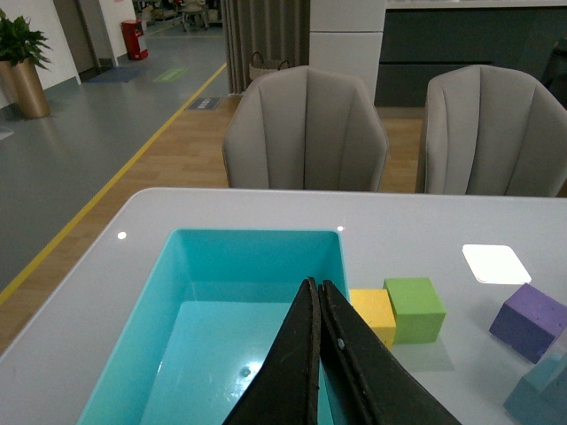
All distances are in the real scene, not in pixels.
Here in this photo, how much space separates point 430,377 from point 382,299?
0.109m

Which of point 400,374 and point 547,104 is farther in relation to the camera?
point 547,104

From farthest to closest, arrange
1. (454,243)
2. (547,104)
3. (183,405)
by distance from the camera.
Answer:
(547,104)
(454,243)
(183,405)

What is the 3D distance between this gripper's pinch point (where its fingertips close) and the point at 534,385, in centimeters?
38.6

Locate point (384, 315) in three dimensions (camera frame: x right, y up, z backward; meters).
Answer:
(0.123, -0.119, -0.429)

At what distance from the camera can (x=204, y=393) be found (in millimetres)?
417

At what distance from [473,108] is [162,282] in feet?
2.844

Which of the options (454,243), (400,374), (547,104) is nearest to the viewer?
(400,374)

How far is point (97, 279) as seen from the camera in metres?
0.587

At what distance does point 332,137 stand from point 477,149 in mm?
383

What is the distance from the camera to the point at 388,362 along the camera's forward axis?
67 millimetres

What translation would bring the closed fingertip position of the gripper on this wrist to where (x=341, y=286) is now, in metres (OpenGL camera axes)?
(0.063, -0.063, -0.332)

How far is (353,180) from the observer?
92.7cm

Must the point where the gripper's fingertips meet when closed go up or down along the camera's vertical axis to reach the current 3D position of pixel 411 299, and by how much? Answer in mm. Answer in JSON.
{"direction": "down", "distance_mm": 83}

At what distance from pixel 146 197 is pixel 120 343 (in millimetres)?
529

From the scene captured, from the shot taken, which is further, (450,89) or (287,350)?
(450,89)

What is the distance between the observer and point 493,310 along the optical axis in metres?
0.513

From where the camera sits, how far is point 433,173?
2.964 feet

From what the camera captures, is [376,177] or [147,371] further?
[376,177]

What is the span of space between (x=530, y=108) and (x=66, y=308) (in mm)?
1119

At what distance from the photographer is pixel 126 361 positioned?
1.183 feet

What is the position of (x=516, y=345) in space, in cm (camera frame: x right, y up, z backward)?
(30.2, -16.6, -45.5)

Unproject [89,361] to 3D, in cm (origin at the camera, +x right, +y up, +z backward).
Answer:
(-25.4, -18.9, -46.0)

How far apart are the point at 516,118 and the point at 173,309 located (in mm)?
944

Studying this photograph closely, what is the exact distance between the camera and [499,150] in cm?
91.4

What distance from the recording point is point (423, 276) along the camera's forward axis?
1.896 ft

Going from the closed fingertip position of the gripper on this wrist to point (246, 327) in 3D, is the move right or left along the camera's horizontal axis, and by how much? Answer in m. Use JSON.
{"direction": "left", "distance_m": 0.060}
